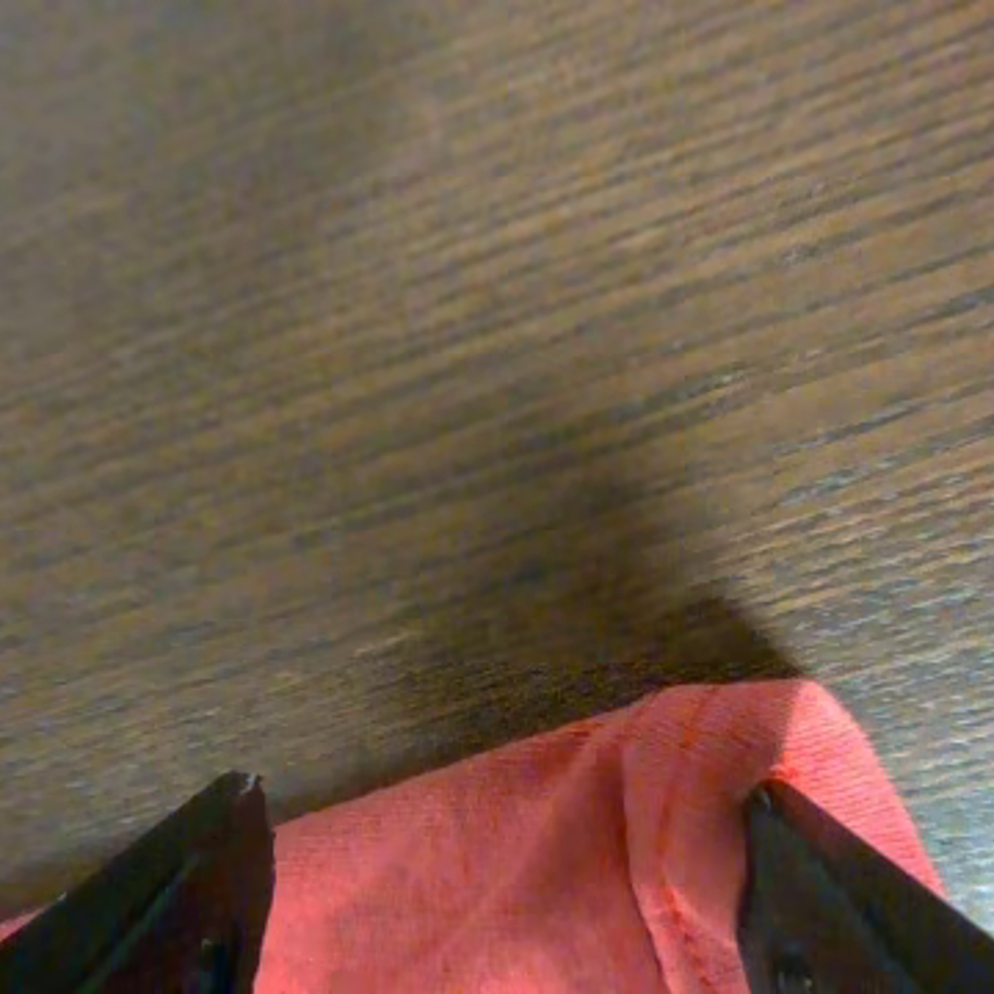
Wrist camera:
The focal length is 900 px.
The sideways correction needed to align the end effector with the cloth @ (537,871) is 0.004m to the right.
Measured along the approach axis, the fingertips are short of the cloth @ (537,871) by 0.005m.
